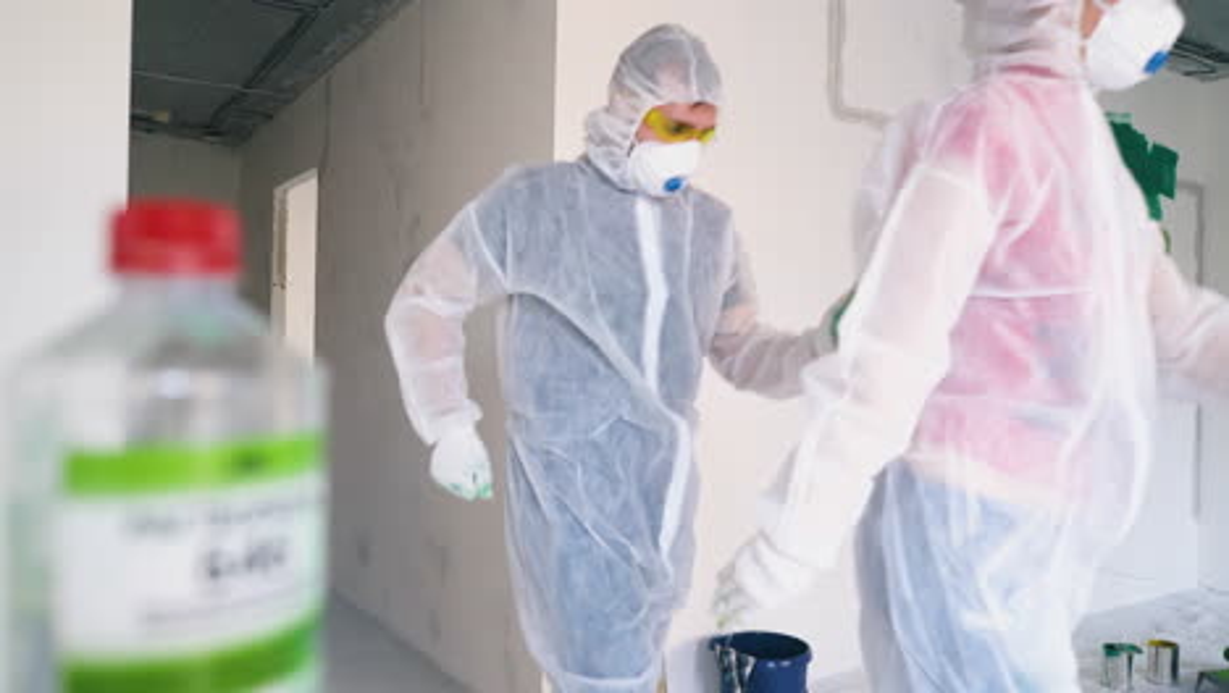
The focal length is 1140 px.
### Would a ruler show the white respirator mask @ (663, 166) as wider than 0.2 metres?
no

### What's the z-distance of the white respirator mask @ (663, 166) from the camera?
Around 1.89 metres.

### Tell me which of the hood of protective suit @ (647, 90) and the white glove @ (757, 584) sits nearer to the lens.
It's the white glove.

